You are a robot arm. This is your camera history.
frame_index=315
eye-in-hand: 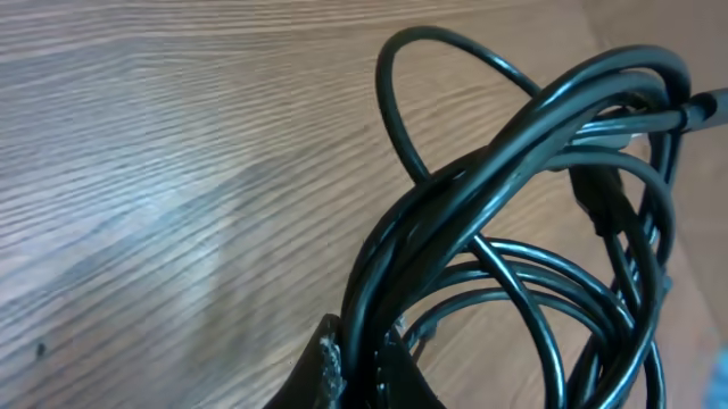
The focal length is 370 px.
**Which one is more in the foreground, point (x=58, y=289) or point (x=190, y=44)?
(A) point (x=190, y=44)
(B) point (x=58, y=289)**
(B)

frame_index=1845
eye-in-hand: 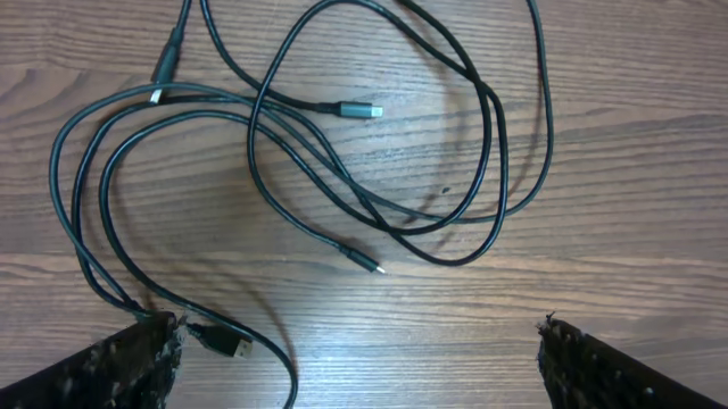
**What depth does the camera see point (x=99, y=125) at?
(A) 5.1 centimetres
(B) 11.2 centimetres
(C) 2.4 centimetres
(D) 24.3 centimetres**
(D)

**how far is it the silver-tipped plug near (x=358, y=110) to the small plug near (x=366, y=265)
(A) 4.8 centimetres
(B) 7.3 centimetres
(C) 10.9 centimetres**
(C)

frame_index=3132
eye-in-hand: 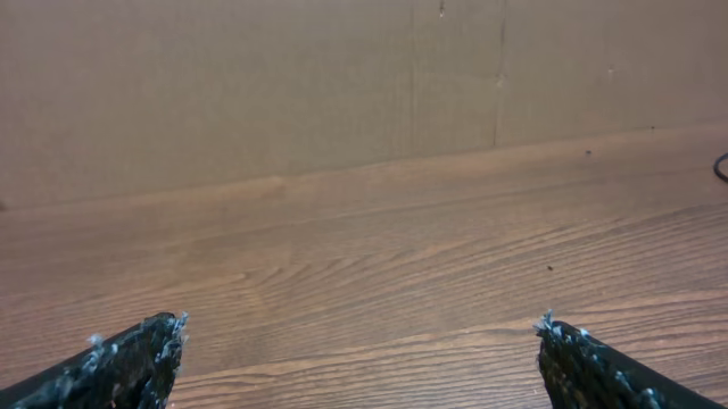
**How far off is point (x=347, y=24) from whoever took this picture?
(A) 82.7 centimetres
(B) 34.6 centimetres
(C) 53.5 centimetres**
(C)

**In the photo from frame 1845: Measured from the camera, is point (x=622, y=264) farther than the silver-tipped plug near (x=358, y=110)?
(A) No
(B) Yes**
(B)

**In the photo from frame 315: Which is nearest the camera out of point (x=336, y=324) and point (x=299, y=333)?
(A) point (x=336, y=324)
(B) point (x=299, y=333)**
(A)

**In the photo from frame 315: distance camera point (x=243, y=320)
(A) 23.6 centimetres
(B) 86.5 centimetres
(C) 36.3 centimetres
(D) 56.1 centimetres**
(A)

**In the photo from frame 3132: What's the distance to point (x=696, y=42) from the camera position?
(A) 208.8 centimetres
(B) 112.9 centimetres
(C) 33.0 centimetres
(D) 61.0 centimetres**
(D)

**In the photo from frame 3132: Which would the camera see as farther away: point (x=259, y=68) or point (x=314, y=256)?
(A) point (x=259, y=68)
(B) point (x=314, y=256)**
(A)

